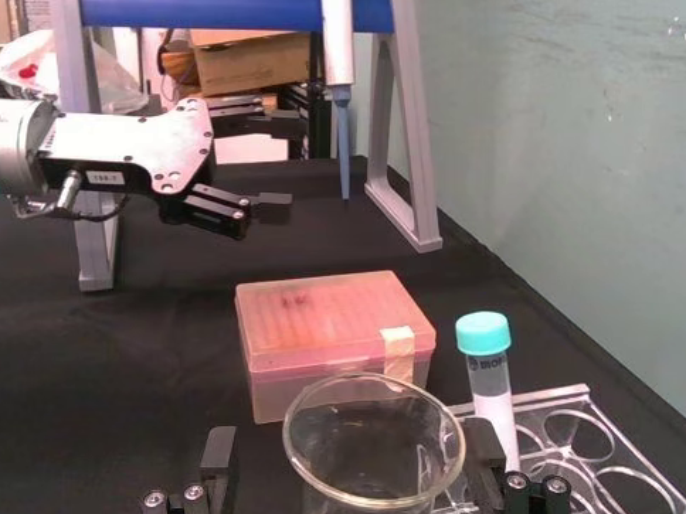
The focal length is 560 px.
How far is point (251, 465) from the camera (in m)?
0.32
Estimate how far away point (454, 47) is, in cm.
107.2
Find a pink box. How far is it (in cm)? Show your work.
Pixel: (312, 330)
Opposite edges: (245, 355), (429, 324)
Size in pixels = √((429 - 245)² + (355 - 324)²) = 187 px
Real size ≈ 11.7 cm
Distance from the camera = focal length × real size / size in pixels = 560 × 11.7 / 187 = 35.0 cm
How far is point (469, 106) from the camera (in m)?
1.04
